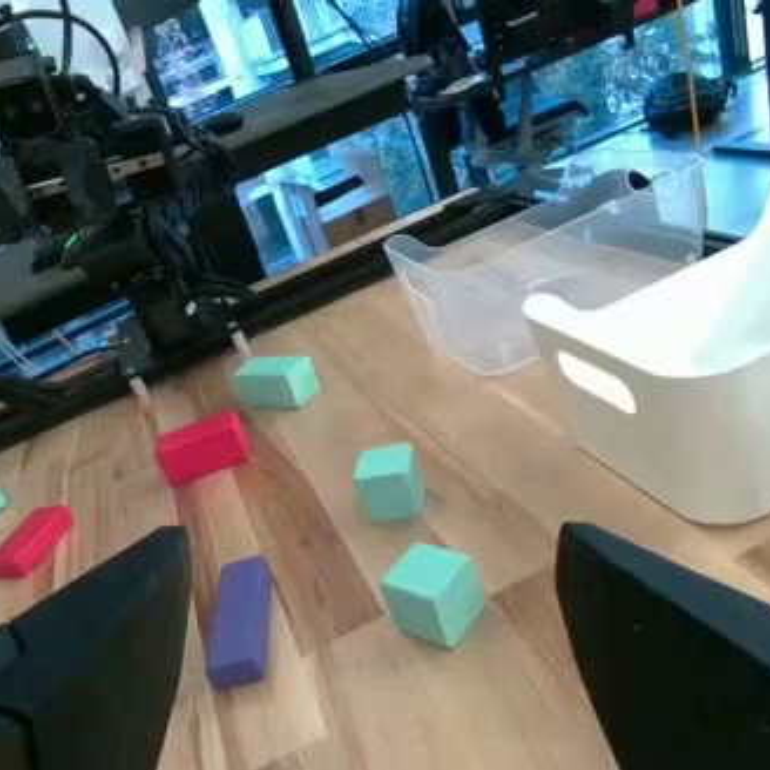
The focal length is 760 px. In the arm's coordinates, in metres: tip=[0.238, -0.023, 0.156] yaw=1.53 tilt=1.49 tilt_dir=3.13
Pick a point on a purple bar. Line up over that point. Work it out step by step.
Purple bar: at (240, 618)
Where the gripper would land: below the image
Gap right in the image: about -0.104 m
Gap up in the image: about 0.201 m
Image right, in the arm's axes = (cos(yaw), sin(yaw)) = (cos(1.53), sin(1.53)) = (0.041, 0.999)
Image up, in the arm's axes = (-sin(yaw), cos(yaw)) = (-0.999, 0.041)
Move = gap right * image right + gap up * image up = -0.104 * (0.041, 0.999) + 0.201 * (-0.999, 0.041) = (-0.205, -0.096) m
Goal = tip + move = (0.238, -0.023) + (-0.205, -0.096) = (0.033, -0.119) m
Length of the move = sqrt((-0.205)^2 + (-0.096)^2) = 0.226 m
Lined up already (within 0.02 m)? 0.226 >= 0.02, so no
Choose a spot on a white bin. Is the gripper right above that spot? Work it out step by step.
White bin: at (768, 367)
Where the gripper would land: below the image
Gap right in the image: about 0.136 m
Gap up in the image: about 0.175 m
Image right, in the arm's axes = (cos(yaw), sin(yaw)) = (cos(1.53), sin(1.53)) = (0.041, 0.999)
Image up, in the arm's axes = (-sin(yaw), cos(yaw)) = (-0.999, 0.041)
Move = gap right * image right + gap up * image up = 0.136 * (0.041, 0.999) + 0.175 * (-0.999, 0.041) = (-0.169, 0.143) m
Goal = tip + move = (0.238, -0.023) + (-0.169, 0.143) = (0.069, 0.120) m
Length of the move = sqrt((-0.169)^2 + 0.143^2) = 0.221 m
Lined up (within 0.02 m)? 0.221 >= 0.02, so no
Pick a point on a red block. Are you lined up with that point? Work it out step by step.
Red block: at (205, 447)
Where the gripper would land: below the image
Gap right in the image: about -0.143 m
Gap up in the image: about 0.382 m
Image right, in the arm's axes = (cos(yaw), sin(yaw)) = (cos(1.53), sin(1.53)) = (0.041, 0.999)
Image up, in the arm's axes = (-sin(yaw), cos(yaw)) = (-0.999, 0.041)
Move = gap right * image right + gap up * image up = -0.143 * (0.041, 0.999) + 0.382 * (-0.999, 0.041) = (-0.387, -0.127) m
Goal = tip + move = (0.238, -0.023) + (-0.387, -0.127) = (-0.149, -0.150) m
Length of the move = sqrt((-0.387)^2 + (-0.127)^2) = 0.407 m
Lined up (within 0.02 m)? 0.407 >= 0.02, so no
